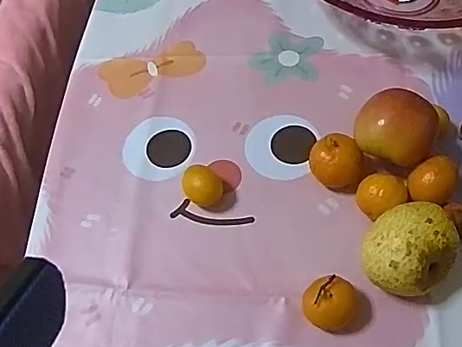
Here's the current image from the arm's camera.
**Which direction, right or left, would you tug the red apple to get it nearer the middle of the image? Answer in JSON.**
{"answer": "left"}

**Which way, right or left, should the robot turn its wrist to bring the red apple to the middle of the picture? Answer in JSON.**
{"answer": "right"}

